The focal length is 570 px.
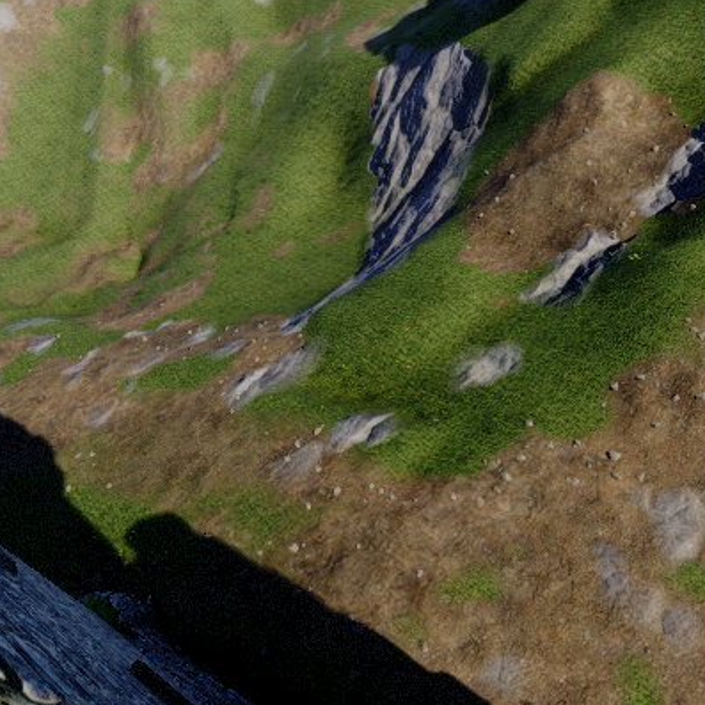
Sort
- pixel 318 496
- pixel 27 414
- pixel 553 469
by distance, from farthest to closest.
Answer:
pixel 27 414, pixel 318 496, pixel 553 469

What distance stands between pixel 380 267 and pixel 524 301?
29.6ft

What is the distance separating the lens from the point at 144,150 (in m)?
54.4

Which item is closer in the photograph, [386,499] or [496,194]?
[386,499]

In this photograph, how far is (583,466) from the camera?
17242mm

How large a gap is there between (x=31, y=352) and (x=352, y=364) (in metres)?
21.0

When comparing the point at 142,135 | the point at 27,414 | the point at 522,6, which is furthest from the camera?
the point at 142,135

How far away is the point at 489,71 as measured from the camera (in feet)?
109

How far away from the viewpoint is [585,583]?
14.9 metres

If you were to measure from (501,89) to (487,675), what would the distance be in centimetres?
2931

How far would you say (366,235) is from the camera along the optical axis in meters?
37.1

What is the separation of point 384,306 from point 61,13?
60.9 m

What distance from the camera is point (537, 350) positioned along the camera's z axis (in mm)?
20936

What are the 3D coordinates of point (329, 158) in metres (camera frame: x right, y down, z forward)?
(-1.94, -14.92, 44.22)

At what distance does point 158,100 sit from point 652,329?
51.7 metres

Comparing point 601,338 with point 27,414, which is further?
point 27,414

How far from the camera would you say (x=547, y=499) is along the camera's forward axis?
16738mm

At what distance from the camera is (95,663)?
5.65 meters

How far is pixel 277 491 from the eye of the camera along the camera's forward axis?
65.3 feet

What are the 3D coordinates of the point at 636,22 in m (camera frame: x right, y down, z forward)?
(13.13, -15.40, 28.03)

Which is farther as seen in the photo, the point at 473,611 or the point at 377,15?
the point at 377,15

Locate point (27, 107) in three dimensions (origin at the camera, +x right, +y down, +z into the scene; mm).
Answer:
(-34520, -25919, 58147)

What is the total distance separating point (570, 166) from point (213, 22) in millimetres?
47308
